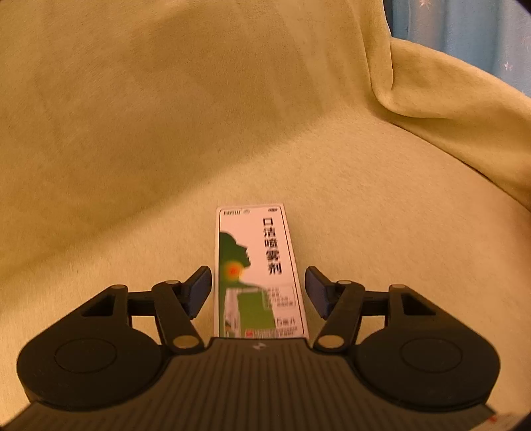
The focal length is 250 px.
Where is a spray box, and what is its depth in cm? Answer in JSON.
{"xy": [257, 272], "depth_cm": 13.9}
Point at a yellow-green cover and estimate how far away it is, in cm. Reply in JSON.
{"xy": [199, 115], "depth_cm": 22.3}
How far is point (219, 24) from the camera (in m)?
0.177
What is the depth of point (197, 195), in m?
0.248
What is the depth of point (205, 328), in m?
0.151
